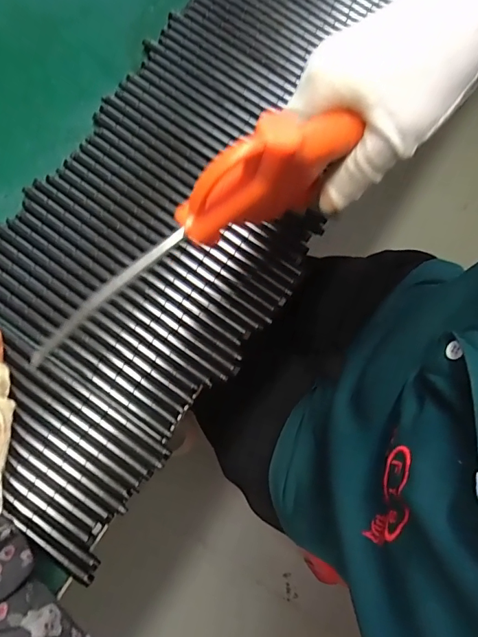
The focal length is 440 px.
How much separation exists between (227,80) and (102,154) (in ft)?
0.351

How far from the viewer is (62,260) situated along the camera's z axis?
0.279 metres

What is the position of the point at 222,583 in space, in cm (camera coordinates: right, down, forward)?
(-3.8, 58.8, 95.3)

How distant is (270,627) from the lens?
92.3cm

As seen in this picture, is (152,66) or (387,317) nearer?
(152,66)

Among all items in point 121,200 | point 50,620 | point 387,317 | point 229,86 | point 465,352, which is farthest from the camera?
point 387,317

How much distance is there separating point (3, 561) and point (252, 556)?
904mm

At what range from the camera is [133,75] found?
319mm

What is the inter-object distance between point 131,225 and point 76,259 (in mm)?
42

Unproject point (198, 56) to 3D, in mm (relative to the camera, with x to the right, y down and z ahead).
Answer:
(-30, -191, 328)

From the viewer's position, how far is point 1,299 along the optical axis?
0.269 meters

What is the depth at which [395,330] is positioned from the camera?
1.239 ft

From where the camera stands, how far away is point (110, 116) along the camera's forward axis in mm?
308

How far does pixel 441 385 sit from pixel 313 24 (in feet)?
0.945

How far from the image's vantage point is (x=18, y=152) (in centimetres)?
29.8

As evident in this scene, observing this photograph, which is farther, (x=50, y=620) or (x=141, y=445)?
(x=141, y=445)

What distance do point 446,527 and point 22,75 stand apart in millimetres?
379

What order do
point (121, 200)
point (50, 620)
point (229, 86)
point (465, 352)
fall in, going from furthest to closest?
point (229, 86), point (121, 200), point (465, 352), point (50, 620)

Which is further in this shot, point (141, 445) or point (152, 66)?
point (152, 66)

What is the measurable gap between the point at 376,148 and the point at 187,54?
0.197m

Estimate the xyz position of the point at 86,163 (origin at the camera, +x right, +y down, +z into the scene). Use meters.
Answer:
(-0.103, -0.105, 0.299)

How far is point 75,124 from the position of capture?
311mm

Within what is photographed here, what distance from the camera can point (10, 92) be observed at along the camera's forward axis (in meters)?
0.308
